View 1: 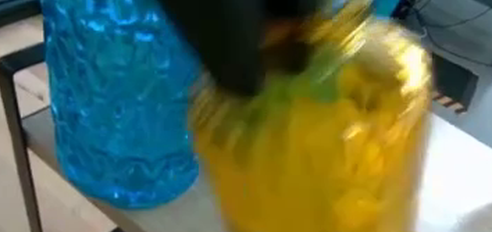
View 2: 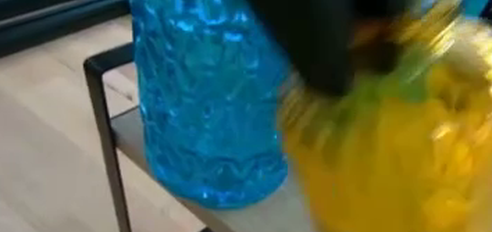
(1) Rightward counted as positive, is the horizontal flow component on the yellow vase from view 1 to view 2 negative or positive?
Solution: positive
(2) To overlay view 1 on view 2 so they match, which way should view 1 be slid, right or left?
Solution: right
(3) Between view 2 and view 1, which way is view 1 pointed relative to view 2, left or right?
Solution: right
